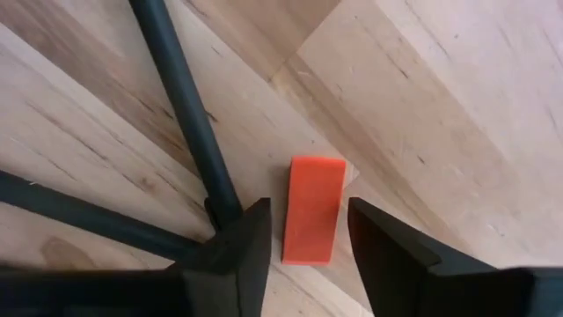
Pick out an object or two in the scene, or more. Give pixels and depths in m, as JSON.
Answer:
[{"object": "small red eraser", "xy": [314, 210], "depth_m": 0.109}]

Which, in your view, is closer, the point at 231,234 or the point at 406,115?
the point at 231,234

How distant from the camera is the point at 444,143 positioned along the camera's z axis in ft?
0.36

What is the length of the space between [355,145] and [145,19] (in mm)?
81

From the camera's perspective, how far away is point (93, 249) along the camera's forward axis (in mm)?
113

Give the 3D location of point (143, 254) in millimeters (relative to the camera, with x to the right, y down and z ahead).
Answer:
(-58, 39, 115)

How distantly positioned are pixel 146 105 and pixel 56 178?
0.04 m

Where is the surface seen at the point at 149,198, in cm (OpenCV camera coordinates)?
(-5.2, 1.5, 10.8)

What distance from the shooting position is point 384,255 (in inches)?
2.92

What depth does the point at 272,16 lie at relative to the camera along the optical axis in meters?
0.09

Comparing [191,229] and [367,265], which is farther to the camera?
[191,229]

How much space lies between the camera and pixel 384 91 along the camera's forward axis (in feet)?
0.33

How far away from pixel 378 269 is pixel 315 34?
0.246ft

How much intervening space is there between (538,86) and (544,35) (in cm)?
1.8

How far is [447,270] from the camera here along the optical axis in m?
0.06

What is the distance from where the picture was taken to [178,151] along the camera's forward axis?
10.4 centimetres

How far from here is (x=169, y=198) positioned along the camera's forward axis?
10.9 centimetres
